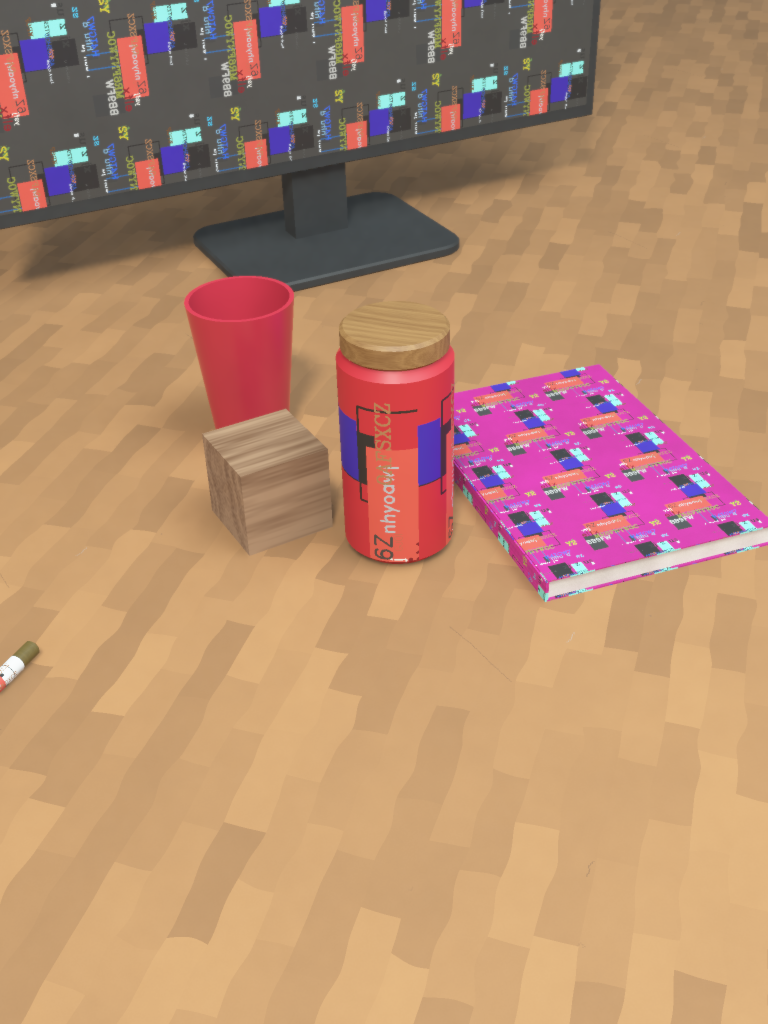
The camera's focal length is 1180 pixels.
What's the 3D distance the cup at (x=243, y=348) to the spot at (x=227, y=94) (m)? about 0.35 m
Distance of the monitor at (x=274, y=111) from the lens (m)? about 1.03 m
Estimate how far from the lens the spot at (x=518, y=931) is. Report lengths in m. about 0.50 m
